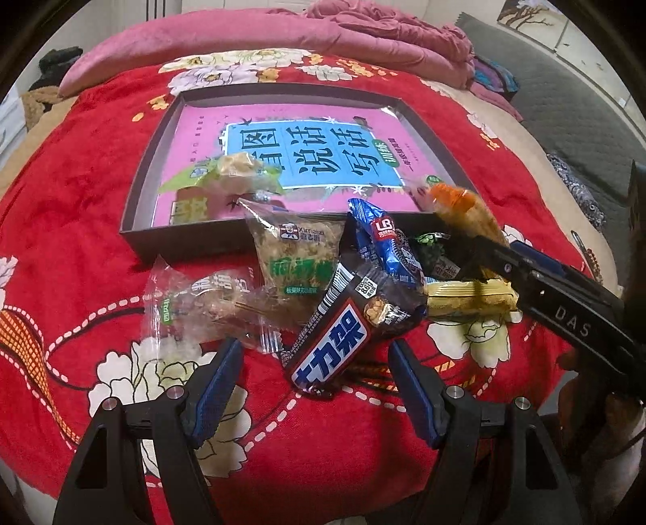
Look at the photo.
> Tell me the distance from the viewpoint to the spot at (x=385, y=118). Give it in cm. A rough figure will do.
28 cm.
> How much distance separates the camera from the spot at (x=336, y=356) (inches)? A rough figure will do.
4 in.
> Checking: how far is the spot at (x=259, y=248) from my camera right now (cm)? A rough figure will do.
12 cm.
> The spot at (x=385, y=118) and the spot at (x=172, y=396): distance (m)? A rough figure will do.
0.36 m.
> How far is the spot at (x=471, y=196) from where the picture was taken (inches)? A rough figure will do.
5 in.
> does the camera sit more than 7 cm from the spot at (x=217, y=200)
Yes.
